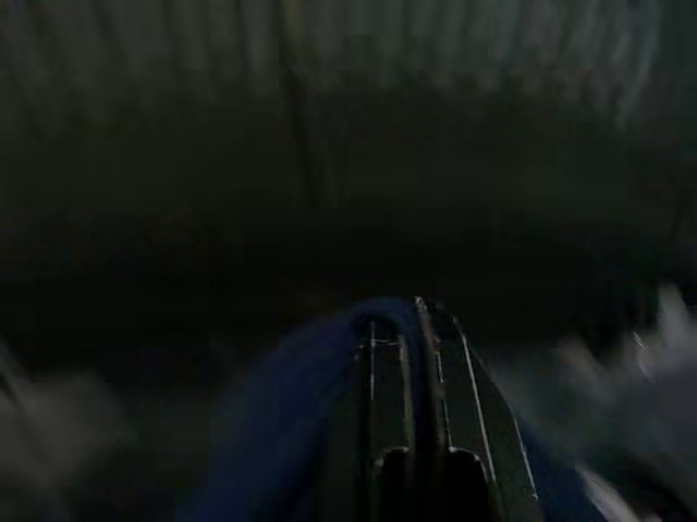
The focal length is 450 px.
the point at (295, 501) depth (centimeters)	7.9
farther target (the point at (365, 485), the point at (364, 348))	point at (364, 348)
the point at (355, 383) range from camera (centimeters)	7.8
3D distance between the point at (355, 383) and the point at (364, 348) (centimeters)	1.0
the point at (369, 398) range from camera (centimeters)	7.4
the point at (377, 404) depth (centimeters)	7.3
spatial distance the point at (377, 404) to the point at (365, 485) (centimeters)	1.4
